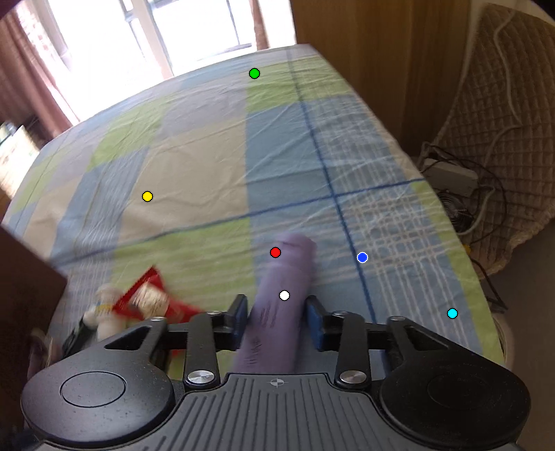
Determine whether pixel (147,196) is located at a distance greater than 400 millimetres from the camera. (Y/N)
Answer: N
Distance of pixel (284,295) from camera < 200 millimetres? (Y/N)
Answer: Y
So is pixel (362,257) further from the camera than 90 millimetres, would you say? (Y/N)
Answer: Y
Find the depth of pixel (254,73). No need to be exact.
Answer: 399 millimetres
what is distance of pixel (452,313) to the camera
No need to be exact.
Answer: 148 millimetres
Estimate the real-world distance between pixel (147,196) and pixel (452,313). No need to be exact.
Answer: 315 millimetres
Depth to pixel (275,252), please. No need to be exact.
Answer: 150 millimetres
